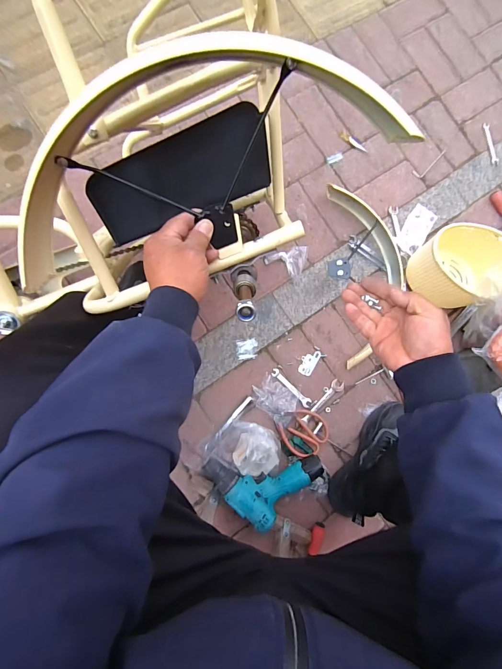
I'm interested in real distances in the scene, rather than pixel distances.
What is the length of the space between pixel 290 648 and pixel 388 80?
1.175 m

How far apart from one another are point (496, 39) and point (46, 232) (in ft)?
4.249

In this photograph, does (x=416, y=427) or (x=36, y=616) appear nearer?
(x=36, y=616)

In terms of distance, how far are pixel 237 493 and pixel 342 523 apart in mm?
262

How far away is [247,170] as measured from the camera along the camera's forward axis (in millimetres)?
425

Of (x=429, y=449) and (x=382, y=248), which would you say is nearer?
(x=429, y=449)

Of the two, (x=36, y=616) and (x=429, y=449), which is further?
(x=429, y=449)

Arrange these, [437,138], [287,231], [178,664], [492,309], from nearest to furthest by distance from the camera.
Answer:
[178,664], [287,231], [492,309], [437,138]

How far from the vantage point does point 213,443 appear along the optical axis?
2.500 ft

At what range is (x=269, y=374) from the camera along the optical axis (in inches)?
31.94

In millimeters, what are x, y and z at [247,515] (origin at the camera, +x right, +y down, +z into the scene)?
(-7, 363, 700)

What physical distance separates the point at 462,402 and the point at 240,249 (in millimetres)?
306

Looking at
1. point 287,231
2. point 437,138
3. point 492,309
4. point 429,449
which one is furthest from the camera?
point 437,138

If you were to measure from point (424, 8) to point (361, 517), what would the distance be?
1315 mm

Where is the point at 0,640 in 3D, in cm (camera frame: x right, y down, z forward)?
(-12.3, 15.1, 17.2)

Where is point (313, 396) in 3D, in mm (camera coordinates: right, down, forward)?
(148, 147, 822)

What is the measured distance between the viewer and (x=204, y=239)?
1.366 ft

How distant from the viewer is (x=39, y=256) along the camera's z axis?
1.273 feet

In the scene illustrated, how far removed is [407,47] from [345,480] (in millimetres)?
1133

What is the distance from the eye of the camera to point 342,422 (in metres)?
0.831

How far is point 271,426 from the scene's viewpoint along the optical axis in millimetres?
786

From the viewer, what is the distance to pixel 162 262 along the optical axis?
0.386m

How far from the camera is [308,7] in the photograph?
0.902 m
